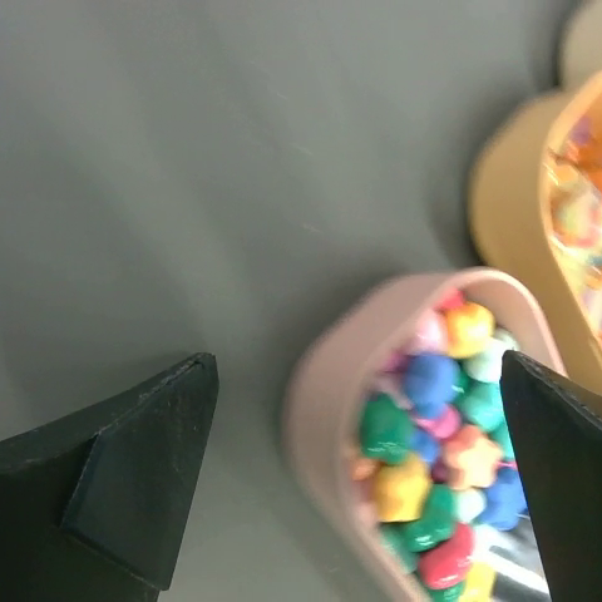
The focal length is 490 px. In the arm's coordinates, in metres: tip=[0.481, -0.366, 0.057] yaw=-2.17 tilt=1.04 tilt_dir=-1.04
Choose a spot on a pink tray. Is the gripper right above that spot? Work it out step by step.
Pink tray: at (324, 389)
Spot straight below the gripper: (343, 362)
Error right in the picture: about -0.002 m
Error up in the picture: about -0.010 m
Picture right, in the arm's axes = (cos(yaw), sin(yaw)) = (cos(-2.17), sin(-2.17)) = (-0.564, -0.826)
Picture up, in the arm's axes = (-sin(yaw), cos(yaw)) = (0.826, -0.564)
Move = error right * picture right + error up * picture up = -0.002 * (-0.564, -0.826) + (-0.010) * (0.826, -0.564) = (-0.007, 0.007) m
Goal = tip + move = (0.481, -0.366) + (-0.007, 0.007) = (0.474, -0.359) m
Distance to move = sqrt((-0.007)^2 + 0.007^2) = 0.010 m
Lined up (within 0.02 m)? 0.010 < 0.02, so yes
